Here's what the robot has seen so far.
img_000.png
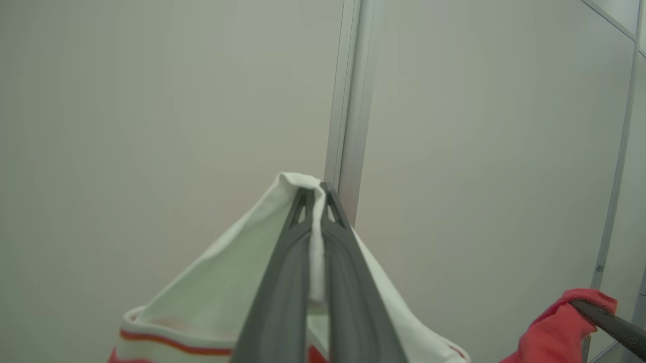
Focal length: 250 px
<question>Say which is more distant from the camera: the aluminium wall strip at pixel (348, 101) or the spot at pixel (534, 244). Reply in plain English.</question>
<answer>Of the two, the aluminium wall strip at pixel (348, 101) and the spot at pixel (534, 244), the farther is the spot at pixel (534, 244).</answer>
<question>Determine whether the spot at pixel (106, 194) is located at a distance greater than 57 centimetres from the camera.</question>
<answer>no</answer>
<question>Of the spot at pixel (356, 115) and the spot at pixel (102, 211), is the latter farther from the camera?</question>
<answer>no</answer>
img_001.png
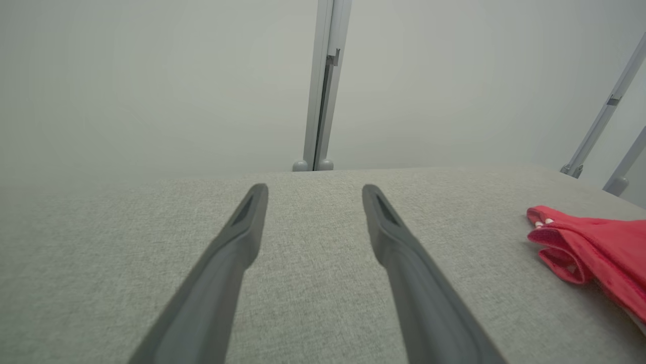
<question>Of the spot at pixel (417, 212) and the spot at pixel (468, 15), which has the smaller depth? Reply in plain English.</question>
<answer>In this photo, of the spot at pixel (417, 212) and the spot at pixel (468, 15), the one closer to the camera is the spot at pixel (417, 212).</answer>
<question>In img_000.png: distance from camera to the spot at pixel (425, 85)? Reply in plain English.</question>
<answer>The photo places the spot at pixel (425, 85) at a depth of 43.3 centimetres.</answer>
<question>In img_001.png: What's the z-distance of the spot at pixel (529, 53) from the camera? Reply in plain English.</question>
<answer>The spot at pixel (529, 53) is at a depth of 64.6 centimetres.</answer>
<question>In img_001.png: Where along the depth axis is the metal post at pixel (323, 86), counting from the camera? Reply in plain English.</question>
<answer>The distance between the camera and the metal post at pixel (323, 86) comes out to 57.0 centimetres.</answer>
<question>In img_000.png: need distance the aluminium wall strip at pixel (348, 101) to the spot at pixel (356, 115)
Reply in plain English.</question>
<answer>The segment joining the aluminium wall strip at pixel (348, 101) and the spot at pixel (356, 115) has a length of 2.6 centimetres.</answer>
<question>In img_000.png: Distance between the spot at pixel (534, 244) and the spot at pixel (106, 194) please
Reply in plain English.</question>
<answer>From the spot at pixel (534, 244) to the spot at pixel (106, 194) it is 84.7 centimetres.</answer>
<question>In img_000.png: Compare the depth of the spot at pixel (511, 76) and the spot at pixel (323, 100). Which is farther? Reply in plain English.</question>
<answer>Between the spot at pixel (511, 76) and the spot at pixel (323, 100), the more distant from the lens is the spot at pixel (511, 76).</answer>
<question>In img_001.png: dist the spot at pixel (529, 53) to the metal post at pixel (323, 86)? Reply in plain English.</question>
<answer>The distance of the spot at pixel (529, 53) from the metal post at pixel (323, 86) is about 58.2 centimetres.</answer>
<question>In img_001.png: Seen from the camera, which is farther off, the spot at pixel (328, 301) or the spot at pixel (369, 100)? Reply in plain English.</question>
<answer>In terms of distance to the camera, between the spot at pixel (328, 301) and the spot at pixel (369, 100) the larger belongs to the spot at pixel (369, 100).</answer>
